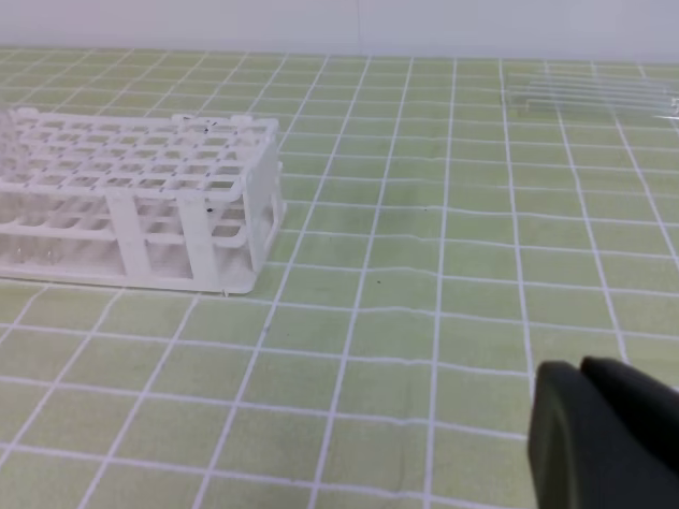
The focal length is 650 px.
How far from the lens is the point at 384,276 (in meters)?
0.398

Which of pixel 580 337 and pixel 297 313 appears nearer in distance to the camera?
pixel 580 337

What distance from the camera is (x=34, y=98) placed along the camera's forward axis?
66.4 cm

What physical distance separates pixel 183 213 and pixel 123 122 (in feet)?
0.382

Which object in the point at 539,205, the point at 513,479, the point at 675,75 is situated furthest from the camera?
the point at 675,75

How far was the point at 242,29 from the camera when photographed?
772 mm

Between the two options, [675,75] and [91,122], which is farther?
[675,75]

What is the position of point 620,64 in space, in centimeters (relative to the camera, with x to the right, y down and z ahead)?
(29.6, -20.0, 70.5)

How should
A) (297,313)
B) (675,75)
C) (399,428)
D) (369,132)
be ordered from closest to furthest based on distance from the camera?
(399,428), (297,313), (369,132), (675,75)

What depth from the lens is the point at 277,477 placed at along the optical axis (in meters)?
0.277

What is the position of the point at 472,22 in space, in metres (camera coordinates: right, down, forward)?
(0.144, -0.253, 0.727)

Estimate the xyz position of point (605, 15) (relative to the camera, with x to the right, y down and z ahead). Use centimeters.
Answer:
(27.9, -25.1, 70.3)

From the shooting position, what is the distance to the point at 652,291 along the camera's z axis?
0.380 meters

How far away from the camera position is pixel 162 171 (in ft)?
1.260

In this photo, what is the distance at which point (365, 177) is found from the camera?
1.666 ft

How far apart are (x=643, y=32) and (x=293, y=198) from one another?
1.512 feet

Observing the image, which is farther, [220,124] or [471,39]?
[471,39]

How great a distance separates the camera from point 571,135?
56.1 cm

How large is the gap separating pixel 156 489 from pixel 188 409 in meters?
0.045

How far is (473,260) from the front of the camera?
410mm

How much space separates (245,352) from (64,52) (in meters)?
0.600

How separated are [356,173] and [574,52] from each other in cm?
35.9

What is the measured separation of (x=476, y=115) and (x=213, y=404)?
399 millimetres
